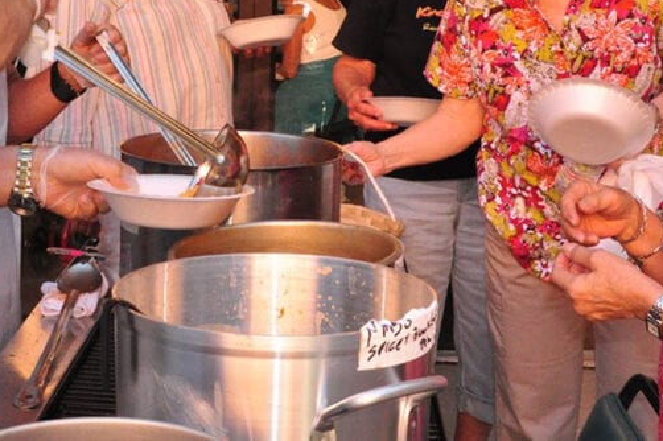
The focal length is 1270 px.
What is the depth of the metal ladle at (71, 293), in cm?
193.6
